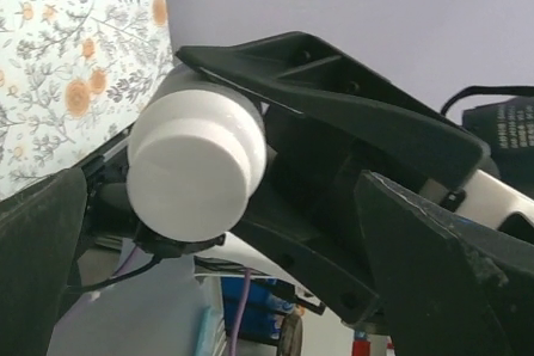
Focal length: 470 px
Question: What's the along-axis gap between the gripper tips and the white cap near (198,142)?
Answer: Around 0.5 cm

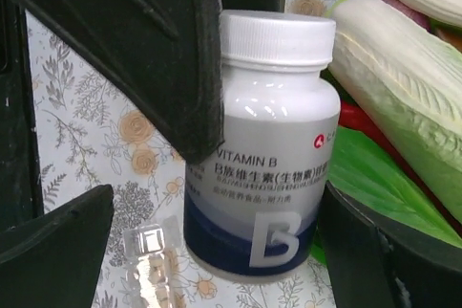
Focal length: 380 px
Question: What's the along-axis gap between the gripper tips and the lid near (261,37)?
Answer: Around 0.6 cm

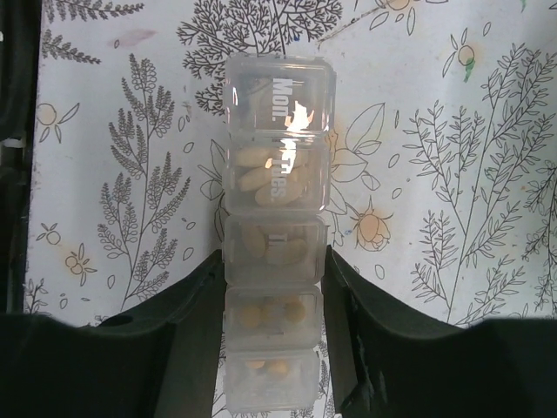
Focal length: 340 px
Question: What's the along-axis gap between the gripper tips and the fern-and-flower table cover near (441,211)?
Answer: Around 2.7 cm

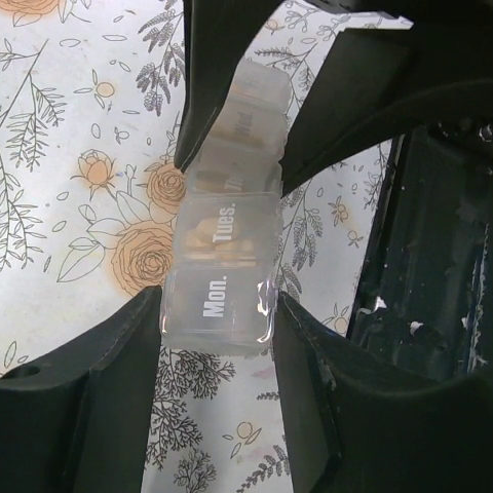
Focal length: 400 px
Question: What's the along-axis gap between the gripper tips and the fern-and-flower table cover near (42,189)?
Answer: Around 6.4 cm

